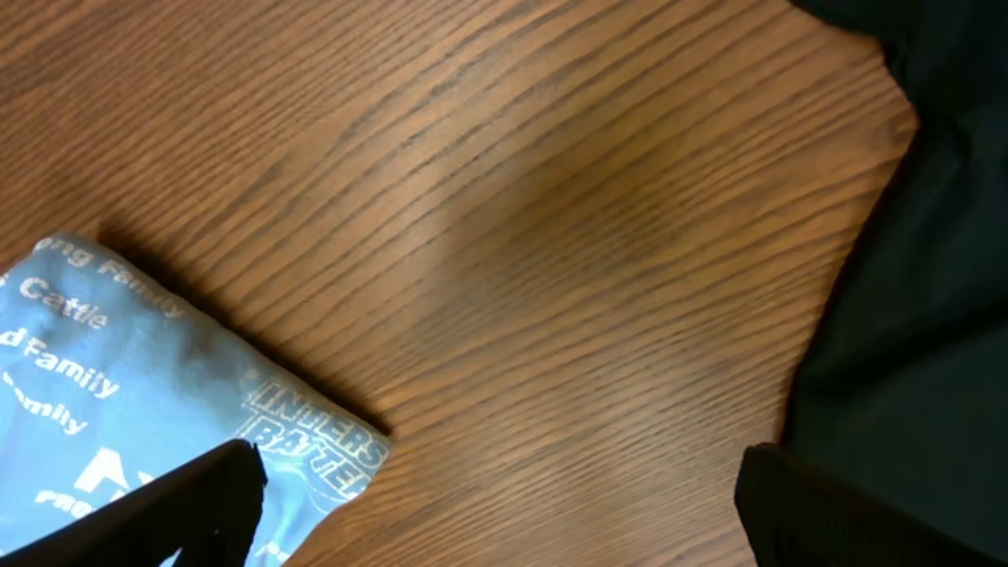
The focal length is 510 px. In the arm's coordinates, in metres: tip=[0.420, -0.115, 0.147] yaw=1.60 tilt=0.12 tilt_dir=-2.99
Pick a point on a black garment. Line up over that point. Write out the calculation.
Black garment: at (898, 419)
Going straight down, the gripper lands at: (506, 257)
Error right in the picture ≈ 0.201 m
Error up in the picture ≈ -0.082 m
Picture right, in the arm's axes = (cos(yaw), sin(yaw)) = (cos(1.60), sin(1.60)) = (-0.029, 1.000)
Picture up, in the arm's axes = (-sin(yaw), cos(yaw)) = (-1.000, -0.029)
Move = error right × picture right + error up × picture up = 0.201 × (-0.029, 1.000) + (-0.082) × (-1.000, -0.029) = (0.076, 0.203) m
Goal = tip + move = (0.420, -0.115) + (0.076, 0.203) = (0.496, 0.088) m
Distance to move = √(0.076² + 0.203²) = 0.217 m
Already lined up (within 0.02 m)? 0.217 ≥ 0.02, so no
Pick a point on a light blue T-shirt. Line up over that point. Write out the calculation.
Light blue T-shirt: at (134, 385)
Going straight down, the gripper lands at: (506, 257)
Error right in the picture ≈ -0.165 m
Error up in the picture ≈ -0.051 m
Picture right, in the arm's axes = (cos(yaw), sin(yaw)) = (cos(1.60), sin(1.60)) = (-0.029, 1.000)
Picture up, in the arm's axes = (-sin(yaw), cos(yaw)) = (-1.000, -0.029)
Move = error right × picture right + error up × picture up = -0.165 × (-0.029, 1.000) + (-0.051) × (-1.000, -0.029) = (0.056, -0.164) m
Goal = tip + move = (0.420, -0.115) + (0.056, -0.164) = (0.476, -0.279) m
Distance to move = √(0.056² + (-0.164)²) = 0.173 m
Already lined up (within 0.02 m)? 0.173 ≥ 0.02, so no
